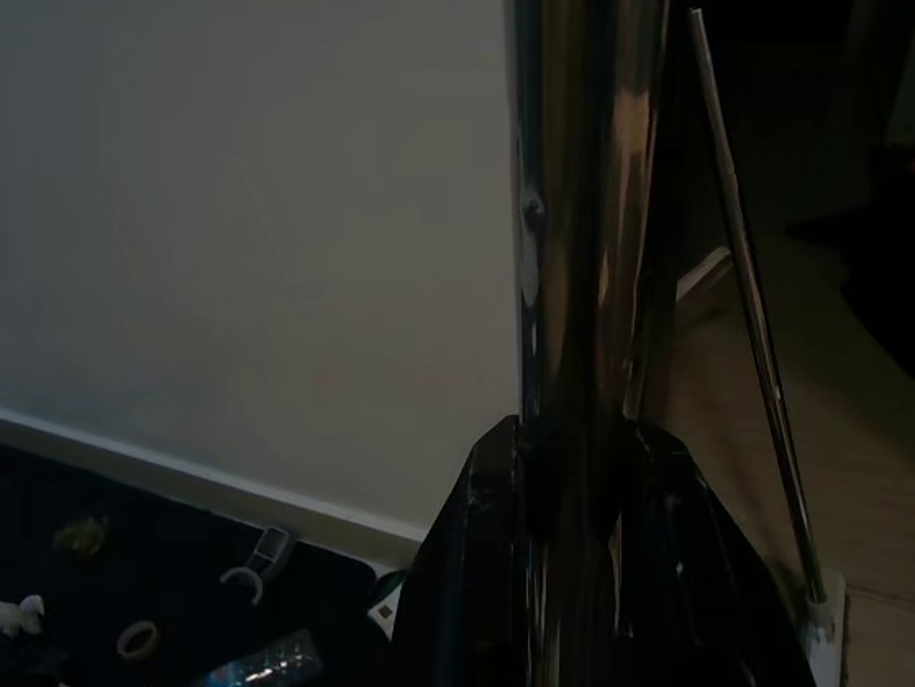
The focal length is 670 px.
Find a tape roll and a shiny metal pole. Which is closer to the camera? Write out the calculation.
Tape roll: pixel (143, 628), depth ≈ 82.9 cm
Shiny metal pole: pixel (766, 364), depth ≈ 60.9 cm
Depths: 60.9 < 82.9
Closer to the camera: shiny metal pole
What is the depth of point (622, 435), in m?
0.091
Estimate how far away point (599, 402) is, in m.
0.087
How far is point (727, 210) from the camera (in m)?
0.567
